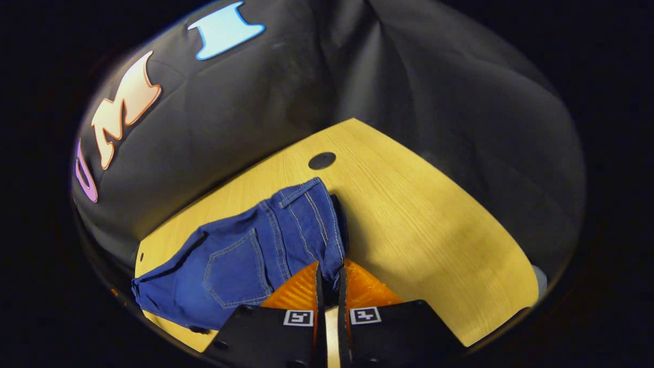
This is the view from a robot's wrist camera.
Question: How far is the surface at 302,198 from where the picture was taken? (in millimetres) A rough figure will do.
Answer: The camera is 202mm from the surface at 302,198.

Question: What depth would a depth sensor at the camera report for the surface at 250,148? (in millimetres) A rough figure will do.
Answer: It's roughly 416mm from the lens.

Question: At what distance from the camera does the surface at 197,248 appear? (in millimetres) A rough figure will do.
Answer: 208mm.

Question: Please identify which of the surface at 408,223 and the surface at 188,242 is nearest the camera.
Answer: The surface at 408,223.

